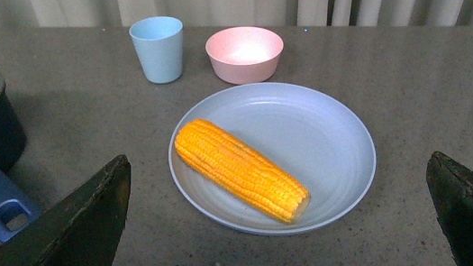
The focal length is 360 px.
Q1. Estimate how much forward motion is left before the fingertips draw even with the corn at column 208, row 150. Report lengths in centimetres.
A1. It's 21 centimetres.

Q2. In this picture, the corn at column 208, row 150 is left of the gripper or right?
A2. Left, no doubt.

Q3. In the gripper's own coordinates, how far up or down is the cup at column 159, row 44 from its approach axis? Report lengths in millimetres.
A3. The up/down move of the end effector in its own frame that lines it up with the cup at column 159, row 44 is 139 millimetres down.

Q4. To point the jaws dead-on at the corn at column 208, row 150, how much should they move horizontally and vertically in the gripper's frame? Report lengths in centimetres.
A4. It's 5 centimetres to the left and 18 centimetres down in the gripper's frame.

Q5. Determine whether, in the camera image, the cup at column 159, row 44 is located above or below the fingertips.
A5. The cup at column 159, row 44 appears above the fingertips in the camera image.

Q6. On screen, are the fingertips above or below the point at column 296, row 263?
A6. The fingertips appear above the point at column 296, row 263 in the shot.

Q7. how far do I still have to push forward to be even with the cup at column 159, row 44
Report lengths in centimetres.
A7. Estimated 39 centimetres.

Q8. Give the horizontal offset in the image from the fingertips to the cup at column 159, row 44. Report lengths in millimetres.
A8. My estimate is 136 millimetres to the left.

